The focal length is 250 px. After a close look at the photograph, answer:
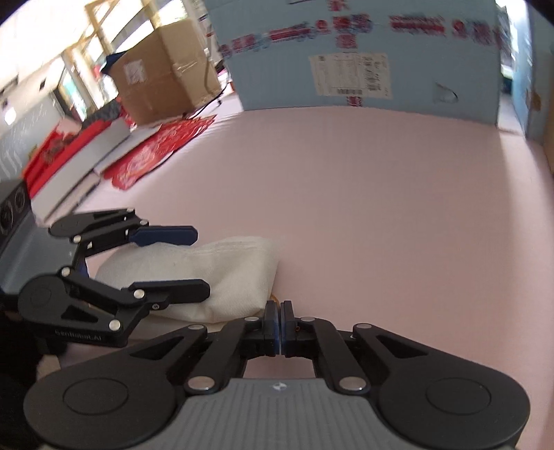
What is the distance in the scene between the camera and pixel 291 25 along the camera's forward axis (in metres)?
0.29

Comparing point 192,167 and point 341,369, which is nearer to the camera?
point 341,369

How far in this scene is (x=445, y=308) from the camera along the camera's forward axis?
0.455ft

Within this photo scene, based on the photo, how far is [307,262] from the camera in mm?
196

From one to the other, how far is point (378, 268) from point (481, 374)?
13.0 cm

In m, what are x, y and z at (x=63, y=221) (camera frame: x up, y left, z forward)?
(0.022, 0.191, 0.172)

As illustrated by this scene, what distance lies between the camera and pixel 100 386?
4.5cm

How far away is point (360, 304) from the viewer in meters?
0.16

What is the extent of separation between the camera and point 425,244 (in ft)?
0.57

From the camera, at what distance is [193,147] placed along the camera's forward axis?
0.43 meters

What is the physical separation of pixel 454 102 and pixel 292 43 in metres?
0.26

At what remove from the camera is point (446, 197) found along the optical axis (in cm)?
19.5

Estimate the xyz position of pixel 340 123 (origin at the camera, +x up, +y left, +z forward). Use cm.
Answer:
(17.4, -9.0, 33.3)

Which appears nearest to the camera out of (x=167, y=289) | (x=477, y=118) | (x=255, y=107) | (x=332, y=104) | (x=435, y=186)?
(x=167, y=289)

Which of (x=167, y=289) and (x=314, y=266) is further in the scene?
(x=314, y=266)

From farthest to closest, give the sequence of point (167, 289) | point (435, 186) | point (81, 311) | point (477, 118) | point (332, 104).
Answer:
point (332, 104) → point (477, 118) → point (435, 186) → point (167, 289) → point (81, 311)

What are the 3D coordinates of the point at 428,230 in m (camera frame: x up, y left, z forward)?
(0.012, -0.119, 0.181)

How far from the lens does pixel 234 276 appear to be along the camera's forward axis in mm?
172

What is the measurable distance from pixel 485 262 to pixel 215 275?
0.654 ft

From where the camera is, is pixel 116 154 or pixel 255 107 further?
pixel 116 154

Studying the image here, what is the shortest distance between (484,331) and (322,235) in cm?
14.6

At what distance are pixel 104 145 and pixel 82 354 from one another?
0.72 m

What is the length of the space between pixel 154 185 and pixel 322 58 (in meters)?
0.34
